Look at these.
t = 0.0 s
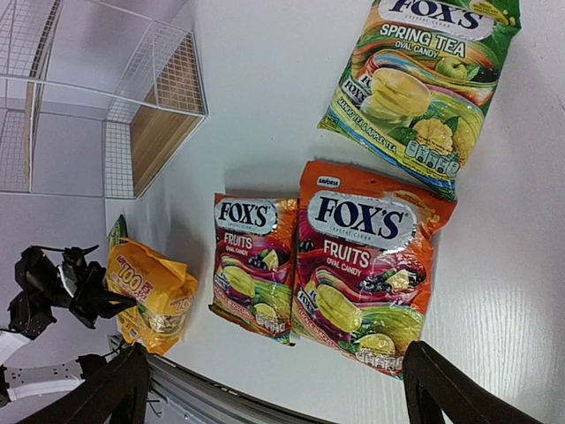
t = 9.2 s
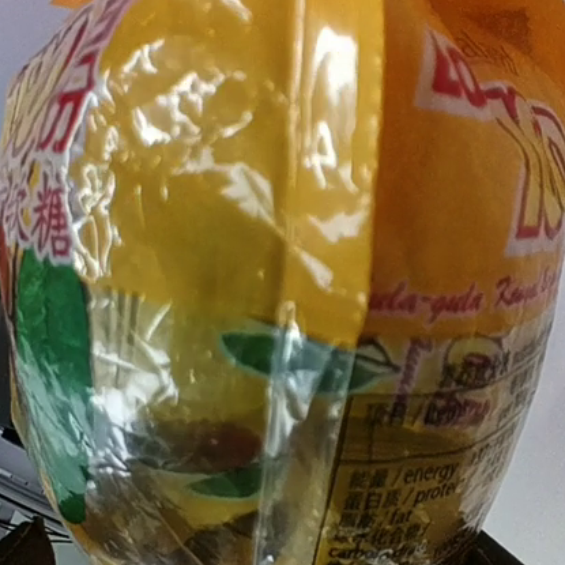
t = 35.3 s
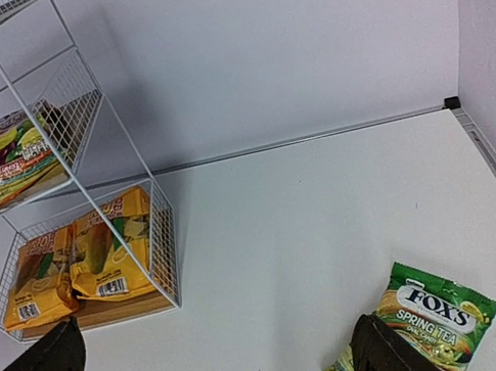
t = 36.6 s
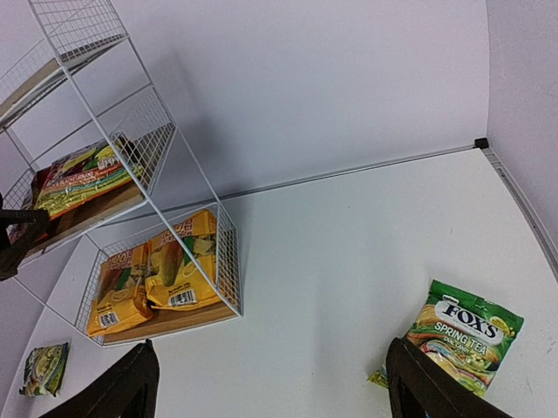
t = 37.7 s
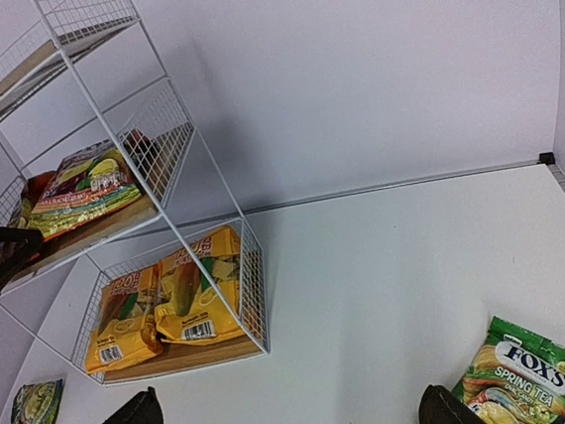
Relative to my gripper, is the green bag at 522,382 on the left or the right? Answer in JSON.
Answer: {"answer": "right"}
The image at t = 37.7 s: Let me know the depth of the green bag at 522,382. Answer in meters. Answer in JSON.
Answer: {"answer_m": 0.27}
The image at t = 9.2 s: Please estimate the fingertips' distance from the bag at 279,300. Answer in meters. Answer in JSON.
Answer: {"answer_m": 0.07}
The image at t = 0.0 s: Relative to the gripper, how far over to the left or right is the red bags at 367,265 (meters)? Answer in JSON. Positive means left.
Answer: {"left_m": -0.06}
